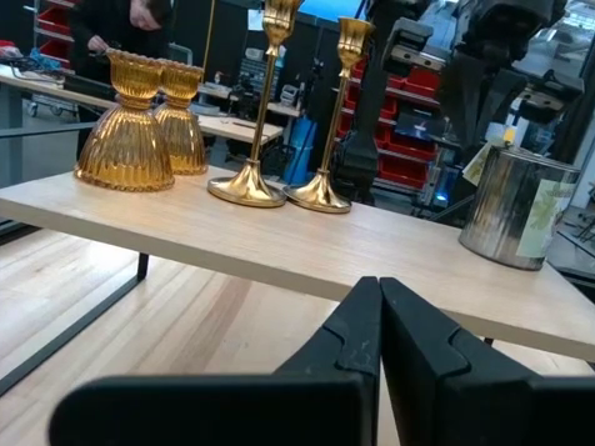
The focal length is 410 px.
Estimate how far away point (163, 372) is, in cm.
33.2
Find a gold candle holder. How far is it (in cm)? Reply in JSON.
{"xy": [313, 195], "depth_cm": 36.7}
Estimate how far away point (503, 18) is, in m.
0.34
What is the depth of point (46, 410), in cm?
27.4
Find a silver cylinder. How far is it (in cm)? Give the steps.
Position in the image: (528, 185)
Edges: (500, 262), (537, 156)
Apparent size = sqrt((537 - 500)^2 + (262 - 156)^2) = 112 px
True size: about 9.2 cm
Depth = focal length * true size / apparent size = 410 * 9.2 / 112 = 33.7 cm
